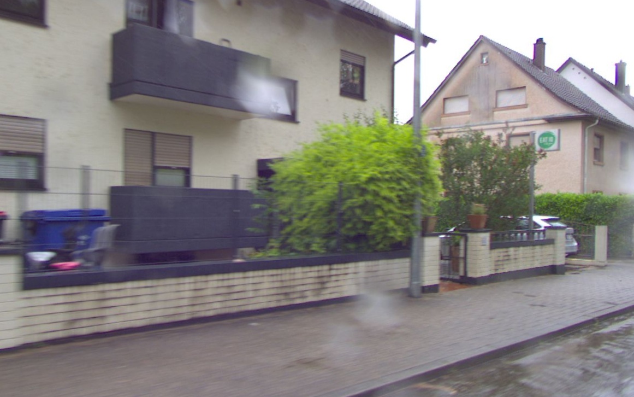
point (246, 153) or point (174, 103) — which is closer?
point (174, 103)

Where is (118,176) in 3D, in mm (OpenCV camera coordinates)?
(-3957, -426, 10404)

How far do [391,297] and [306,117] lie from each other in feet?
22.8

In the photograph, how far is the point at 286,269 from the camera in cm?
745

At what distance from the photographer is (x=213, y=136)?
1224 cm

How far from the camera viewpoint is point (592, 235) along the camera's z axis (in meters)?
20.4

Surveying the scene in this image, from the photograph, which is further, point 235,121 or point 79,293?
point 235,121

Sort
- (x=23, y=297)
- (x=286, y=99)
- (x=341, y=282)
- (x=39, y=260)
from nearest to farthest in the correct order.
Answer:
(x=23, y=297) < (x=39, y=260) < (x=341, y=282) < (x=286, y=99)

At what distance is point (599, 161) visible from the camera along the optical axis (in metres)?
30.4

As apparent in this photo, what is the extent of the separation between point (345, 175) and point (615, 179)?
93.8 ft

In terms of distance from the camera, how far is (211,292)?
6480mm

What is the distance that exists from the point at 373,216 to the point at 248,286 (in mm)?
2720

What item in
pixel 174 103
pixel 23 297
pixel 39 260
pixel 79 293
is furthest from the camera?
pixel 174 103

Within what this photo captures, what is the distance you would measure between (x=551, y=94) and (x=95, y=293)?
94.8 feet

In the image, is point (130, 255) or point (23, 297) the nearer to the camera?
point (23, 297)

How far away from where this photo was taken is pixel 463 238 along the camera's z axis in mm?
11357

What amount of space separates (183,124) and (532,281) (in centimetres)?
805

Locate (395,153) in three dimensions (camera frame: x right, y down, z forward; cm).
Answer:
(124, -70, 907)

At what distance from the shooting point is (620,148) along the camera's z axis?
33.2 metres

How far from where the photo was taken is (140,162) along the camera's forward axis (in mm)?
10837

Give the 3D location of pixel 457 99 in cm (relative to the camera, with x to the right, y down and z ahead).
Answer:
(806, -555, 3336)

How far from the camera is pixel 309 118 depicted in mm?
14699

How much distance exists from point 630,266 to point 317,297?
11794 millimetres
